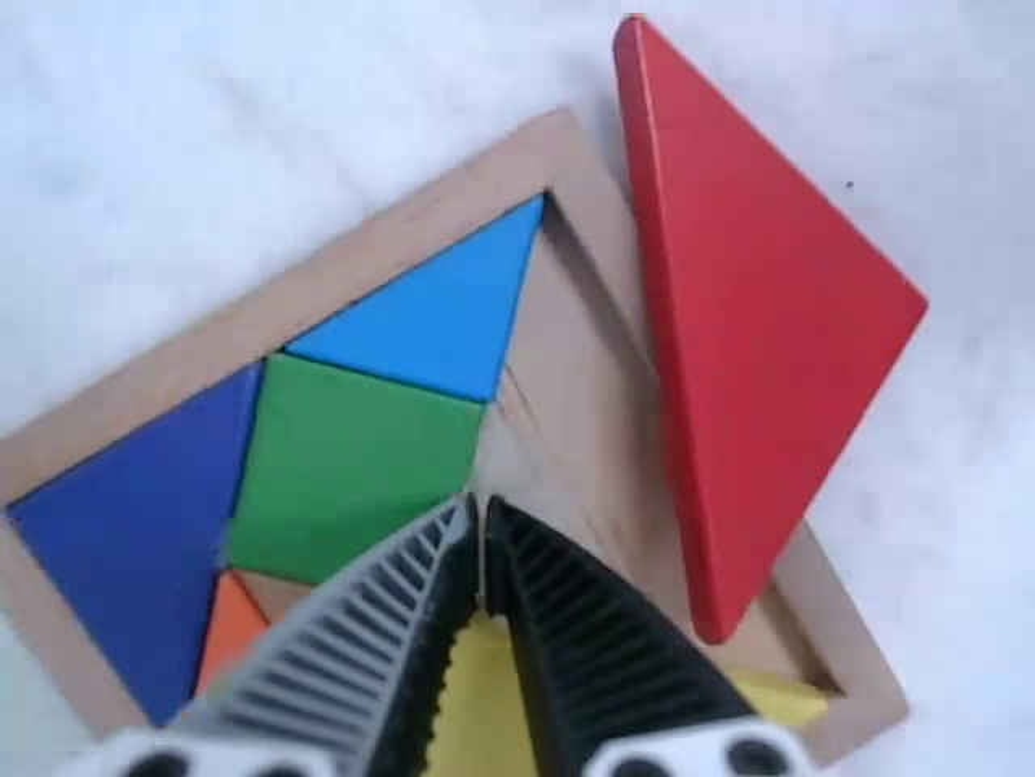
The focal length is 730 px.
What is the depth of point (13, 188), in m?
0.121
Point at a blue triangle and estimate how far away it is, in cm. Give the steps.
Location: (432, 331)
Endpoints: (412, 270), (489, 400)
Span in pixels = √((489 - 412)² + (400 - 270)²) = 151 px
Actual span ≈ 2.4 cm
Distance = focal length × actual span / span in pixels = 730 × 2.4 / 151 = 11.6 cm
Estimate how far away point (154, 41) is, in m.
0.120
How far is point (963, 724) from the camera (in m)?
0.134
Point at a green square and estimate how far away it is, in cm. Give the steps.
Location: (353, 452)
Endpoints: (247, 458), (436, 501)
Span in pixels = √((436 - 247)² + (501 - 458)²) = 194 px
Actual span ≈ 3.1 cm
Distance = focal length × actual span / span in pixels = 730 × 3.1 / 194 = 11.7 cm
